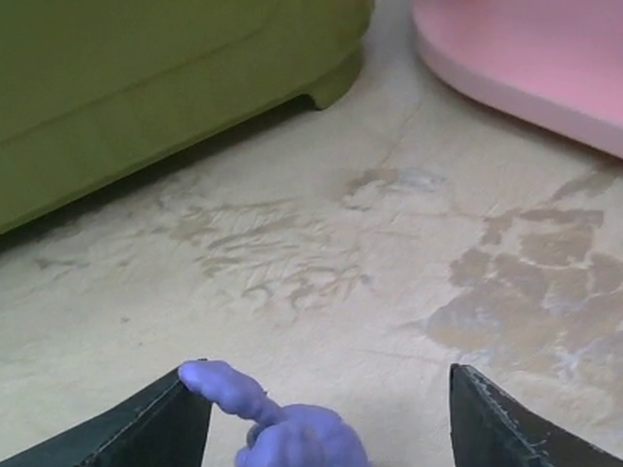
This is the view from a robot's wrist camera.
the point at 550,239 distance from lens	0.230 m
depth to the point at 587,403	0.185 m
the point at 252,111 depth	0.285 m
3D dist the point at 587,403 to the point at 610,117	0.114 m
the point at 299,204 z distance from camera	0.271 m
the point at 299,204 distance from the point at 54,95	0.106 m
distance camera to the point at 610,117	0.228 m
3D distance between the point at 252,111 and the point at 538,210	0.138 m
